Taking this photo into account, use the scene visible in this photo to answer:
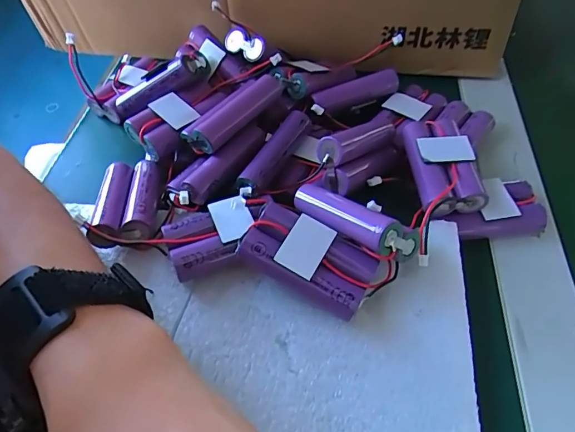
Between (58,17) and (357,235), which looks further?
(58,17)

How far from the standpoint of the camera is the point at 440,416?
0.194m

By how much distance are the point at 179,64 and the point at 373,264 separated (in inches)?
7.25

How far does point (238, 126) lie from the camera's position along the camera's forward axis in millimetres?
286

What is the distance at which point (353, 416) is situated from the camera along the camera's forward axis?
0.198m

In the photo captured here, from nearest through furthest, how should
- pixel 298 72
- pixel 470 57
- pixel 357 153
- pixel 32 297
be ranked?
1. pixel 32 297
2. pixel 357 153
3. pixel 298 72
4. pixel 470 57

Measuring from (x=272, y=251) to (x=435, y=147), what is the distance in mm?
122

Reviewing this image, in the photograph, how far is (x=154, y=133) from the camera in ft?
0.964

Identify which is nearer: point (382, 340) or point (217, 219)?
point (382, 340)

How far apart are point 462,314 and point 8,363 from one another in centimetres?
20.2

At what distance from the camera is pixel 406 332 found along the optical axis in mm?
220

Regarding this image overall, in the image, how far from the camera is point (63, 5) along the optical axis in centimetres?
36.6

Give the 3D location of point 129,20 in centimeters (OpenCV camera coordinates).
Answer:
(-12.9, -15.9, 35.9)

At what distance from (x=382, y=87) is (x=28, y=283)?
257mm

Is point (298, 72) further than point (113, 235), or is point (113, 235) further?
point (298, 72)

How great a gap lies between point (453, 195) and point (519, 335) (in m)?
0.080

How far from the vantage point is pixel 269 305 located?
23.2 cm

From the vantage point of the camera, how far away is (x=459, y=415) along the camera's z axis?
0.193 meters

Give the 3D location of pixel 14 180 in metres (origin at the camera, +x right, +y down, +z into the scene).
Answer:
(-0.150, -0.020, 0.243)

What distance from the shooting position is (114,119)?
13.34 inches

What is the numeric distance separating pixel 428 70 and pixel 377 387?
26.5cm

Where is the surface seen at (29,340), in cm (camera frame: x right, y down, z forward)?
(-9.6, 4.7, 16.5)

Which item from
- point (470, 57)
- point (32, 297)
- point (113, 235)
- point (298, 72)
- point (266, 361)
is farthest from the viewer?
point (470, 57)
